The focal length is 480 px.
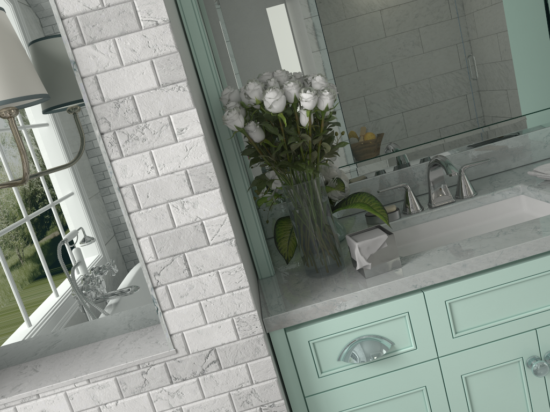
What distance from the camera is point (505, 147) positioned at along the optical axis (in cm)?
202

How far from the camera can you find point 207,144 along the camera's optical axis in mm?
1154

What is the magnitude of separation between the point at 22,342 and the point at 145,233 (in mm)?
577

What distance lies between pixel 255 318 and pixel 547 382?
0.92m

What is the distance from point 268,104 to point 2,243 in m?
0.84

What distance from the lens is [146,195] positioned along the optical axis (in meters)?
1.15

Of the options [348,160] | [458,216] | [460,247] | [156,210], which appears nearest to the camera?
[156,210]

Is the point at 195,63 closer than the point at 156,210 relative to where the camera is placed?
No

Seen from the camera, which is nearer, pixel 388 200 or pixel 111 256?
pixel 111 256

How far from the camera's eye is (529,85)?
2.00 metres

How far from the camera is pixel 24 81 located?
1.01 meters

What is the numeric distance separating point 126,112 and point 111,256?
459 mm

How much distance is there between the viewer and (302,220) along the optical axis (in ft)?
4.70

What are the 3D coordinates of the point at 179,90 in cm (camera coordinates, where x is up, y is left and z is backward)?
(22, 22, -112)

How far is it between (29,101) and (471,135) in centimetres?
165

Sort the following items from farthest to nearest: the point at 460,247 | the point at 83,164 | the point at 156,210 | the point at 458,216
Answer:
the point at 458,216
the point at 460,247
the point at 83,164
the point at 156,210

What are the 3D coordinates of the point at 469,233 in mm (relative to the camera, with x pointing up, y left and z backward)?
(-178, -727, -1776)

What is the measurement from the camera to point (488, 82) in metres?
1.98

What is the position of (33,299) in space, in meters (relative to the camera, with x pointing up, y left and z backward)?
(-0.33, 0.69, -1.36)

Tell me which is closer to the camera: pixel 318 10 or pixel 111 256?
pixel 111 256

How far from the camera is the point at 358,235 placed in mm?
1447

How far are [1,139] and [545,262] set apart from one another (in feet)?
5.06

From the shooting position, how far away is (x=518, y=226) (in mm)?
1446
